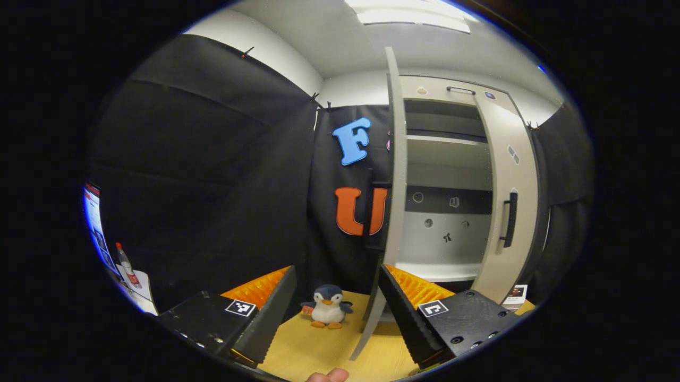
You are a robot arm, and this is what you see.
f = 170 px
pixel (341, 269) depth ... 92.2 cm
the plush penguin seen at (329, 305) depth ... 46.1 cm
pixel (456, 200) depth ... 55.8 cm
